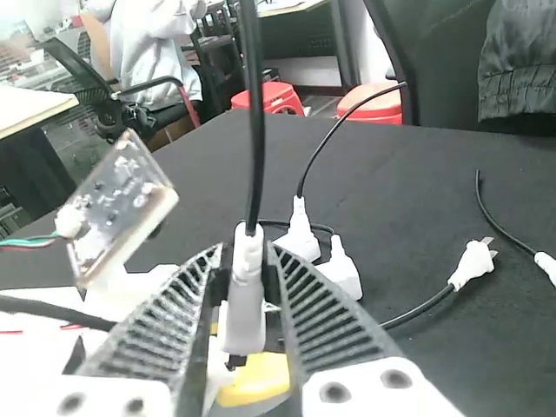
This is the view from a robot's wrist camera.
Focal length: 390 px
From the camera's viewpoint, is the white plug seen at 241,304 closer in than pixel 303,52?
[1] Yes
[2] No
[1]
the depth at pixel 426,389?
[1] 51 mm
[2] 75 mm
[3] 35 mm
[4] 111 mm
[2]
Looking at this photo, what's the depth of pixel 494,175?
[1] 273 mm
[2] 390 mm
[2]
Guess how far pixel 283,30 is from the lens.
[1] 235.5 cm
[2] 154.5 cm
[1]
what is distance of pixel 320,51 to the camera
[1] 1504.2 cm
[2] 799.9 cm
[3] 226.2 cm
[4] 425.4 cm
[3]
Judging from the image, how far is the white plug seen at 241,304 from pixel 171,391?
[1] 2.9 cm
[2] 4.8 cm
[2]
